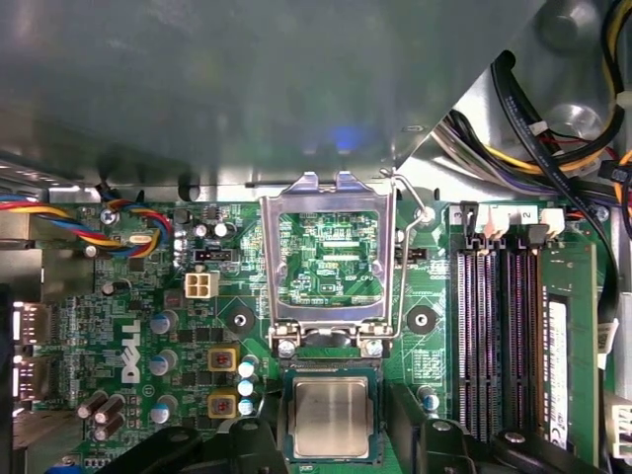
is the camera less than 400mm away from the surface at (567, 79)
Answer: Yep.
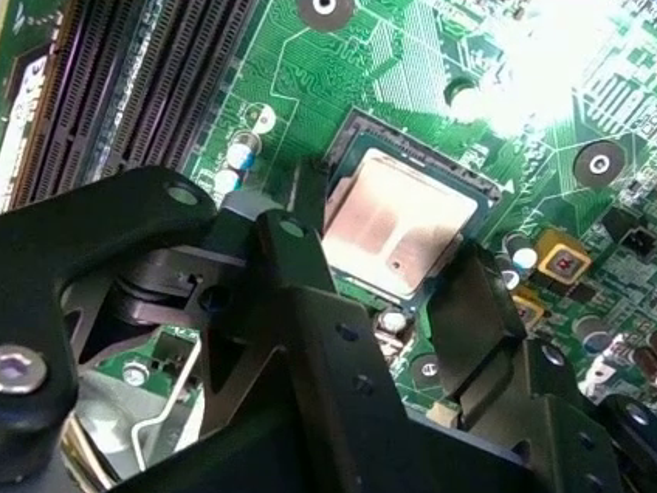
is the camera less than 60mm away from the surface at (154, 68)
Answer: Nope.
